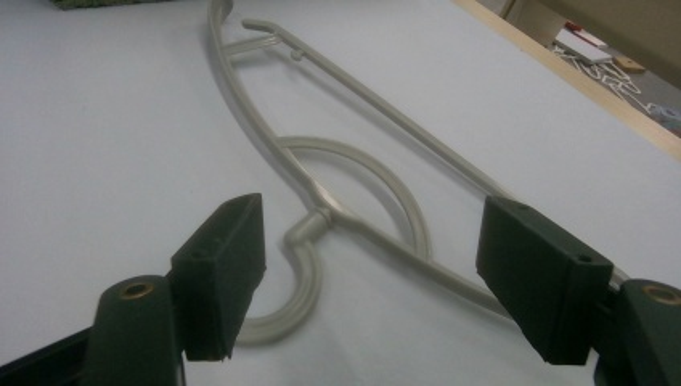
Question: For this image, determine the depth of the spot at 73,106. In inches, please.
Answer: 8.8 in

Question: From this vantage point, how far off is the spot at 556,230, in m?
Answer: 0.078 m

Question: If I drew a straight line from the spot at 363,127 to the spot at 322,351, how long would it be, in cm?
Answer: 16.1 cm

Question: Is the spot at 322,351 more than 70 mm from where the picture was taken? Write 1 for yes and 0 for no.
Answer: 1

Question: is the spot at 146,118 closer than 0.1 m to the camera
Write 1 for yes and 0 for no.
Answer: 0

